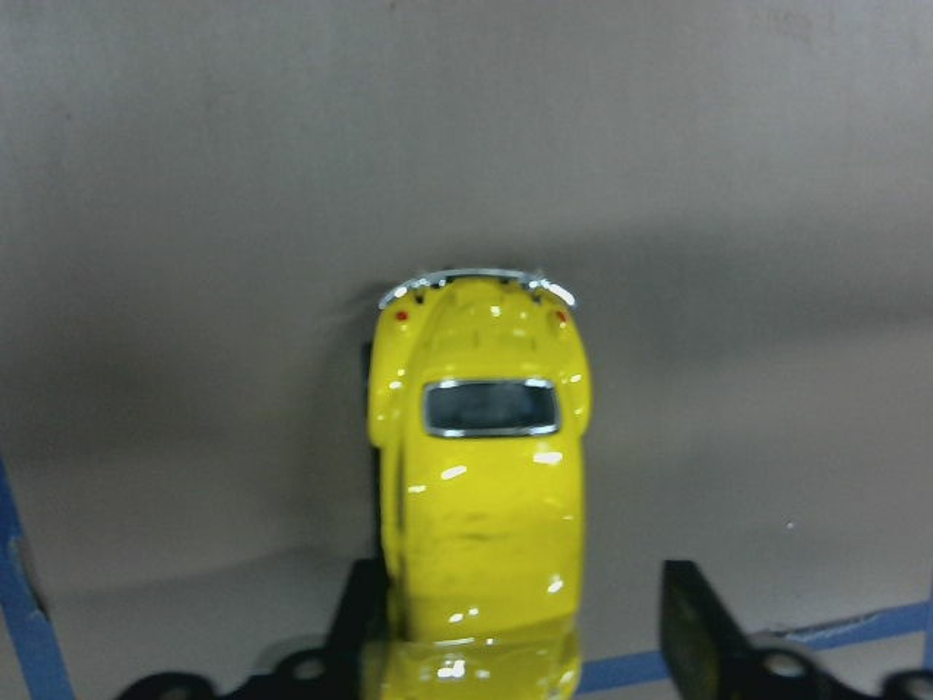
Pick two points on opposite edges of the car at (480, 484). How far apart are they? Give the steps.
True size: about 4.0 cm
Edge pixels: (379, 484), (583, 484)
Size in pixels = 583 - 379 = 204 px
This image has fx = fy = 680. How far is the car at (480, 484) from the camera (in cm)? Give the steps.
Distance from the camera = focal length * true size / size in pixels = 680 * 4.0 / 204 = 13.3 cm
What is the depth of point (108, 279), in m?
0.14
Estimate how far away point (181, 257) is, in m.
0.14
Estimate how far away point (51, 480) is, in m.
0.15
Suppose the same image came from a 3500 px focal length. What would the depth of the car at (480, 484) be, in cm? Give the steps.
Distance from the camera = focal length * true size / size in pixels = 3500 * 4.0 / 204 = 68.6 cm
